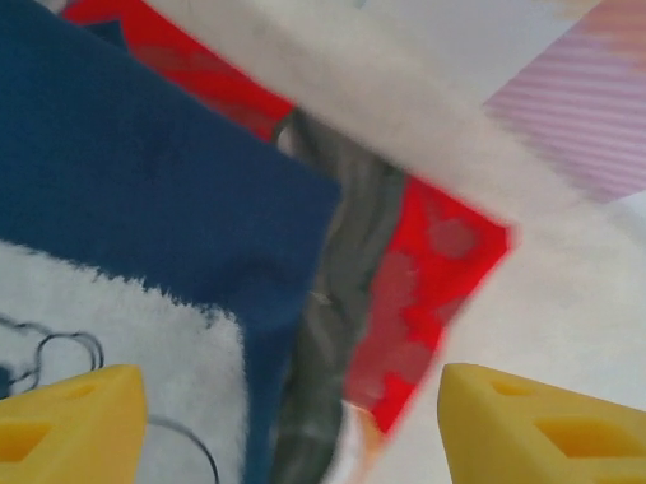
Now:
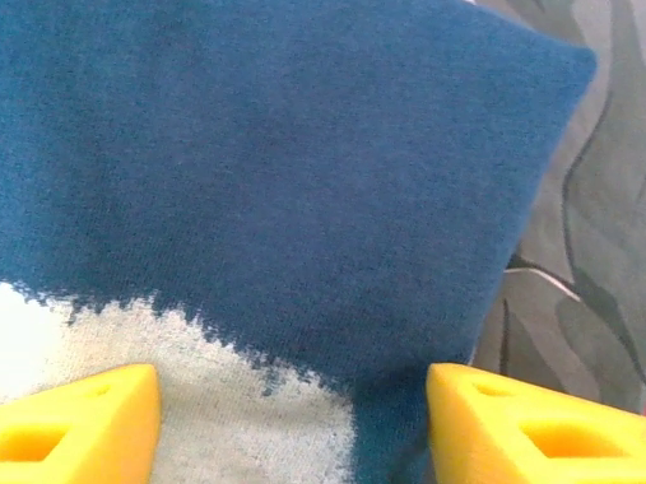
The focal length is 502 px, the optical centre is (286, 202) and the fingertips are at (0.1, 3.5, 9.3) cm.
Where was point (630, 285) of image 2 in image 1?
[349, 297]
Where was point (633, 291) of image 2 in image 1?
[350, 300]
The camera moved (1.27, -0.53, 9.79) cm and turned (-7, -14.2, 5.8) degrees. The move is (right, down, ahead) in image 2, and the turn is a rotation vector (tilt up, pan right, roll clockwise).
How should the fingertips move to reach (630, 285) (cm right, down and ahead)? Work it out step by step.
Match in image 1: (349, 297)
Lens distortion: small
With the camera's turn undone = (349, 297) rotated by (7, 14.2, -5.8) degrees = (487, 225)
Shift in x = 487 - 630 = -143 px
Pixels from centre = 487 - 286 = 201 px
Depth = (focal length × move right - pixels from centre × move ahead) / shift = (502 × 1.27 - 201 × 9.79) / (-143) = (637.54 - 1967.79) / (-143) = -1330.25 / (-143) = 9.3 cm
Right of the camera = (x - centre x) × depth / focal length = (630 - 286) × 9.3 / 502 = 6.4 cm
Down from the camera = (y - centre y) × depth / focal length = (285 - 202) × 9.3 / 502 = 1.5 cm
Offset = (right, down, depth) - fingertips = (6.4, 1.5, 9.3) - (0.1, 3.5, 9.3) = (6.3, -2.0, 0.0) cm
Between the fingers? no
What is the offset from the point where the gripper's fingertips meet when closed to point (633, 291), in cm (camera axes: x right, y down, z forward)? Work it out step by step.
Match in image 1: (350, 300)
Lens distortion: small
With the camera's turn undone = (350, 300) rotated by (7, 14.2, -5.8) degrees = (488, 228)
Shift in x = 488 - 633 = -145 px
Pixels from centre = 488 - 286 = 202 px
Depth = (focal length × move right - pixels from centre × move ahead) / shift = (502 × 1.27 - 202 × 9.79) / (-145) = (637.54 - 1977.58) / (-145) = -1340.04 / (-145) = 9.2 cm
Right of the camera = (x - centre x) × depth / focal length = (633 - 286) × 9.2 / 502 = 6.4 cm
Down from the camera = (y - centre y) × depth / focal length = (291 - 202) × 9.2 / 502 = 1.6 cm
Offset = (right, down, depth) - fingertips = (6.4, 1.6, 9.2) - (0.1, 3.5, 9.3) = (6.3, -1.9, -0.1) cm
Between the fingers? no
